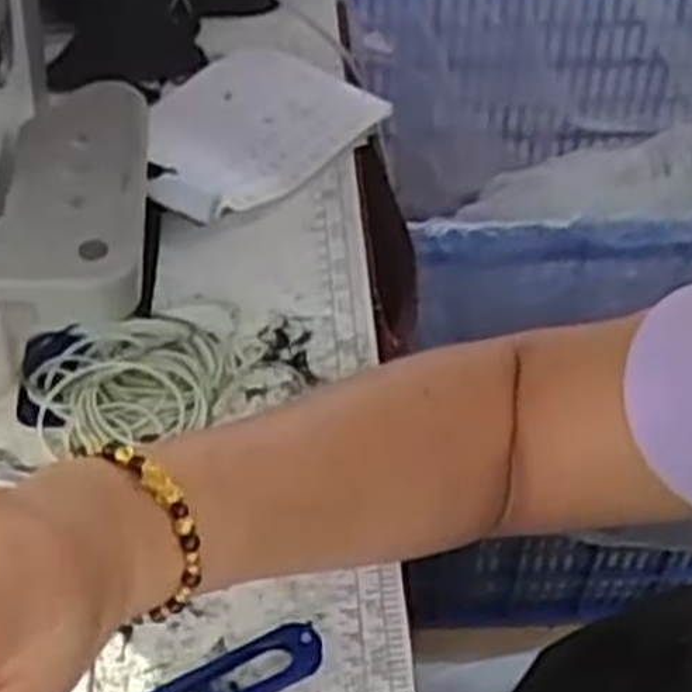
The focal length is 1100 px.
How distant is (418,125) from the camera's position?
3.678ft

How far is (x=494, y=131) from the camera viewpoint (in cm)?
114.5

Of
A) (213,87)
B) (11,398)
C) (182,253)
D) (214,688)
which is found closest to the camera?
(214,688)

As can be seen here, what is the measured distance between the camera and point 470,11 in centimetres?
105.6

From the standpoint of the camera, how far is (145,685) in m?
0.389

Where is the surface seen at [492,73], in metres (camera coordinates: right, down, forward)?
(0.143, -0.263, 1.101)

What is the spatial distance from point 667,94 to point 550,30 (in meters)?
0.143

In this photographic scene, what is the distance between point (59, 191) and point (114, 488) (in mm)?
164

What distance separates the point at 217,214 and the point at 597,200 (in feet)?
1.880

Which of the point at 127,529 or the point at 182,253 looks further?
the point at 182,253

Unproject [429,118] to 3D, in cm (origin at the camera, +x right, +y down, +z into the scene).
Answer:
(8.3, -22.4, 111.9)

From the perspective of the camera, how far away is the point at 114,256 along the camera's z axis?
39.8 cm

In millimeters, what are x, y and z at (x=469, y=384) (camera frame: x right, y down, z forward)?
(44, 14, 395)

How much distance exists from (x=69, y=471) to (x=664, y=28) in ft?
3.019

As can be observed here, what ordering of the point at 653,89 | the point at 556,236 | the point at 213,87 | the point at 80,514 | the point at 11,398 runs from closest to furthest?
1. the point at 80,514
2. the point at 11,398
3. the point at 213,87
4. the point at 556,236
5. the point at 653,89

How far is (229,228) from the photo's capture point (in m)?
0.537

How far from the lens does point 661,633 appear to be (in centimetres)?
41.8

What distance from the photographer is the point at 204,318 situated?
0.509 m

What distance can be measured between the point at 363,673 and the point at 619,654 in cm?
11.3

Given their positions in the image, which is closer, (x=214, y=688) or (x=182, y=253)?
(x=214, y=688)

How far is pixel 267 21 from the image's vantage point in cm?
64.6

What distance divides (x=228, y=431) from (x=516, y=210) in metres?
0.733

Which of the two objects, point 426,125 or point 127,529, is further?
point 426,125
